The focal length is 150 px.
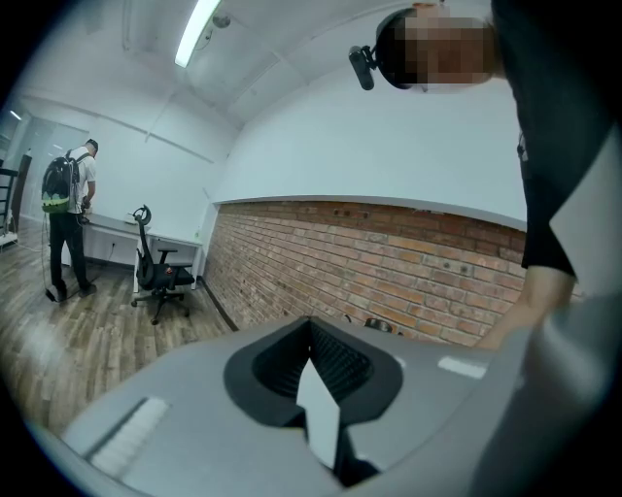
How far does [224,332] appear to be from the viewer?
50.60 inches

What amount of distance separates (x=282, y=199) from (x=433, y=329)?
4.047 feet

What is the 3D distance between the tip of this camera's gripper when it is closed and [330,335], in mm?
30

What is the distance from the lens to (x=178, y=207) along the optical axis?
5.956 ft

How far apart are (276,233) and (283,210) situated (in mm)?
204

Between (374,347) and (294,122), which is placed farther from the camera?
(294,122)

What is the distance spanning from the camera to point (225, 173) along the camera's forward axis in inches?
81.53

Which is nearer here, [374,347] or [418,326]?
[374,347]

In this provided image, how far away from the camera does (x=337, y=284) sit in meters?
0.798

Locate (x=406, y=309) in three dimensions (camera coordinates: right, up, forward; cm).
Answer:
(44.1, -27.8, 56.9)

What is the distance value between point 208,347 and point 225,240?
2.061 metres

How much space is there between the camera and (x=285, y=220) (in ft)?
3.778

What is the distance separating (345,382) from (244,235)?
1633mm

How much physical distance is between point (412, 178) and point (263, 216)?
1211 mm

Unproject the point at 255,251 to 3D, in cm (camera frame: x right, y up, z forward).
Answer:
(-51.2, -3.4, 132.9)

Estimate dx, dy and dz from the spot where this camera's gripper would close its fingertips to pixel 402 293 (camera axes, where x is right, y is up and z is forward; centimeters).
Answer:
(42.0, -15.6, 48.4)

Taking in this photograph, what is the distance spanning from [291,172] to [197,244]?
1772 mm

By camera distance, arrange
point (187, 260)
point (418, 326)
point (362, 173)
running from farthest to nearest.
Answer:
point (187, 260), point (362, 173), point (418, 326)

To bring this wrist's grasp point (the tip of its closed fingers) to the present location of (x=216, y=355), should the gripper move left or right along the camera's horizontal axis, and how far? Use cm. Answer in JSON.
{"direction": "left", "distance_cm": 5.1}

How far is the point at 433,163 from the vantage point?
1.529 ft

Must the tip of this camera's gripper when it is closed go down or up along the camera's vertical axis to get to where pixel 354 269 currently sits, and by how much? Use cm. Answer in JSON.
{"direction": "down", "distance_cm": 5.9}

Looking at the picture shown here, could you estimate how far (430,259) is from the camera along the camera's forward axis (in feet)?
1.800

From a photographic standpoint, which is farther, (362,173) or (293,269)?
(293,269)

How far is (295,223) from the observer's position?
1.076 metres

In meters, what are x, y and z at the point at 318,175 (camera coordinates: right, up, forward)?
(0.052, 0.449, 0.844)

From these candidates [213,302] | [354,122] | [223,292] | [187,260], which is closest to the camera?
[354,122]

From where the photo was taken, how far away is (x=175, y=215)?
180.3cm
